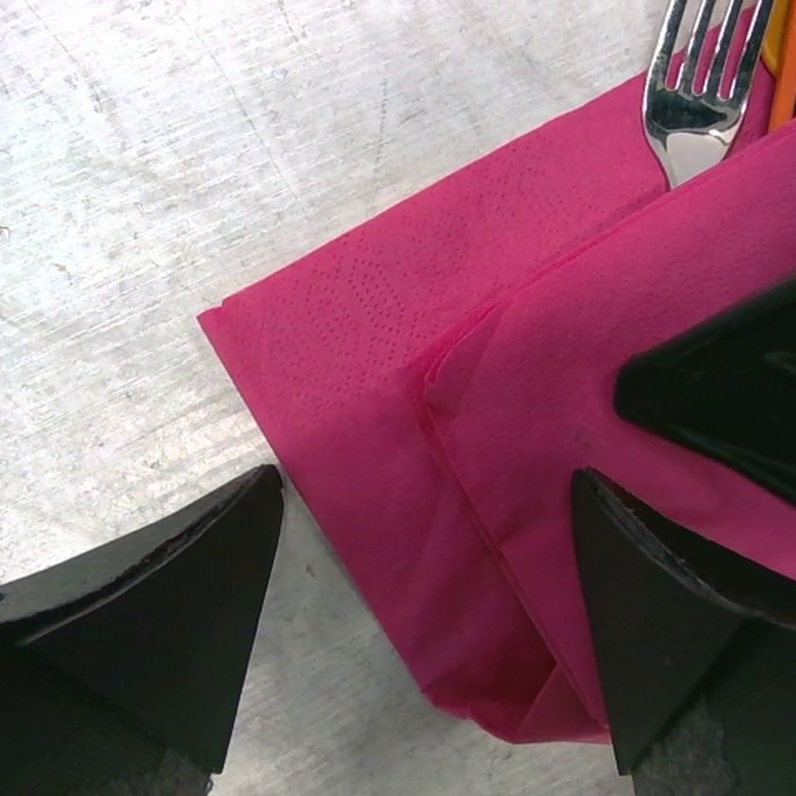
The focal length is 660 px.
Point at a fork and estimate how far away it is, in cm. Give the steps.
Position in the image: (690, 125)
Edges: (649, 74), (747, 100)
Size in the image = sqrt((747 - 649)**2 + (100 - 74)**2) = 101 px
Physical size ~ 2.6 cm
Distance from the camera = focal length * physical size / size in the image = 660 * 2.6 / 101 = 17.0 cm
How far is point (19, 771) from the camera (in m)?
0.065
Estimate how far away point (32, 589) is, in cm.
7.9
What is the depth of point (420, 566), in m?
0.153
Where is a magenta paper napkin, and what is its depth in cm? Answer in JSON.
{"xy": [425, 365], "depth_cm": 15.3}
